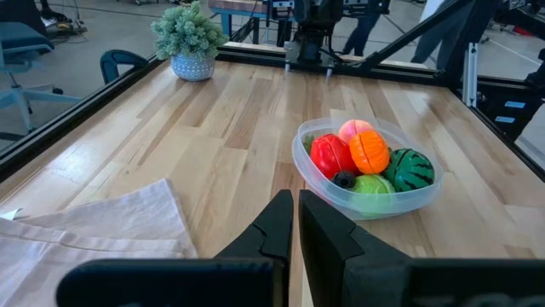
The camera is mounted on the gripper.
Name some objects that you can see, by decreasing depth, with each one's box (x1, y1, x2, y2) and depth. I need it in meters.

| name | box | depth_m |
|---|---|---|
| blue office chair | [0, 22, 81, 132] | 1.620 |
| potted plant | [152, 1, 228, 81] | 0.544 |
| toy peach | [338, 119, 374, 143] | 0.362 |
| red toy bell pepper | [310, 134, 359, 180] | 0.340 |
| orange toy pumpkin | [349, 130, 389, 175] | 0.323 |
| toy watermelon | [382, 148, 435, 192] | 0.312 |
| clear plastic bowl | [292, 118, 444, 220] | 0.294 |
| green toy cabbage | [350, 175, 395, 218] | 0.289 |
| white cloth | [0, 179, 197, 307] | 0.243 |

